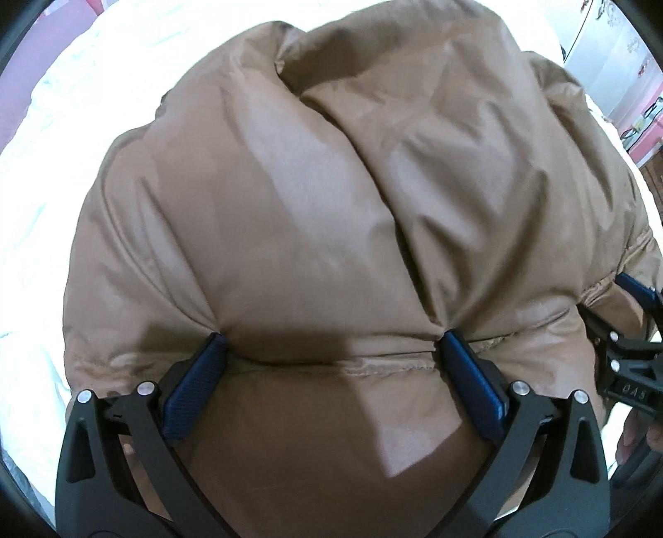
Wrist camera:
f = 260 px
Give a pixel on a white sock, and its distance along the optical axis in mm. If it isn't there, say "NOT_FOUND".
NOT_FOUND
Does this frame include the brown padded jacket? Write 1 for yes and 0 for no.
1
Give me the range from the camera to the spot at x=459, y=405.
It's about 82 millimetres away.
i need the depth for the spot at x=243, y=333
Around 97 millimetres.
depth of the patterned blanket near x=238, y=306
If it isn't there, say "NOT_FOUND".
NOT_FOUND
